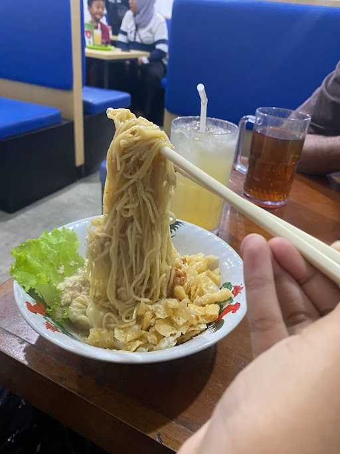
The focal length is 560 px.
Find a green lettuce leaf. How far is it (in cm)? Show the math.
Location: (47, 265)
Edges: (38, 294), (58, 228)
Size in the image = √((58 − 38)² + (294 − 228)²) = 69 px
Physical size ≈ 6.8 cm
Depth = focal length × physical size ÷ size in the image = 560 × 6.8 ÷ 69 = 55.2 cm
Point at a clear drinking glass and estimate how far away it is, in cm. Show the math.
Location: (209, 161)
Edges: (198, 224), (208, 117)
Size in the image = √((208 − 198)² + (224 − 117)²) = 107 px
Physical size ≈ 12.6 cm
Depth = focal length × physical size ÷ size in the image = 560 × 12.6 ÷ 107 = 65.9 cm
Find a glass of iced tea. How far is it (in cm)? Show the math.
Location: (271, 153)
Edges: (261, 205), (279, 108)
Size in the image = √((279 − 261)² + (205 − 108)²) = 99 px
Physical size ≈ 12.9 cm
Depth = focal length × physical size ÷ size in the image = 560 × 12.9 ÷ 99 = 73.0 cm
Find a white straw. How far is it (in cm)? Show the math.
Location: (202, 107)
Edges: (202, 84), (203, 131)
Size in the image = √((203 − 202)² + (131 − 84)²) = 47 px
Physical size ≈ 5.4 cm
Depth = focal length × physical size ÷ size in the image = 560 × 5.4 ÷ 47 = 64.3 cm
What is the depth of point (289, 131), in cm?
72.0
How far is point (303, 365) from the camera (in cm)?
36.2
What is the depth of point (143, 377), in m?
0.475
